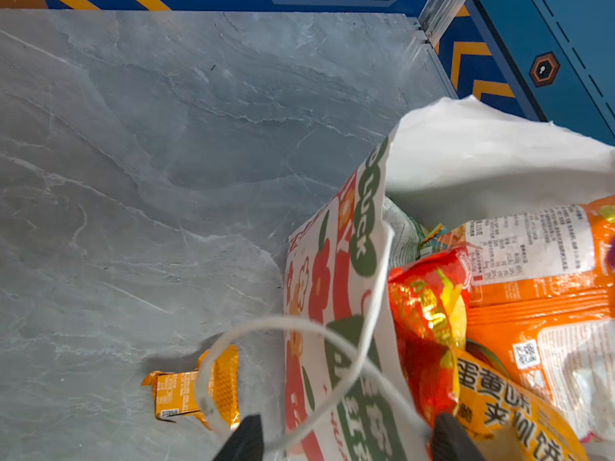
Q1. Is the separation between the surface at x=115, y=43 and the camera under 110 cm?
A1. Yep.

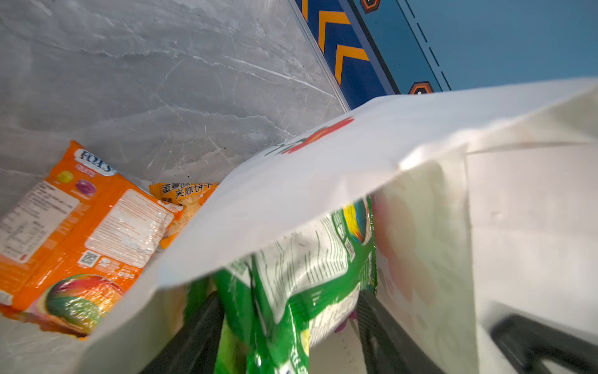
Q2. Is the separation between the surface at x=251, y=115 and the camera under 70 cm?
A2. Yep.

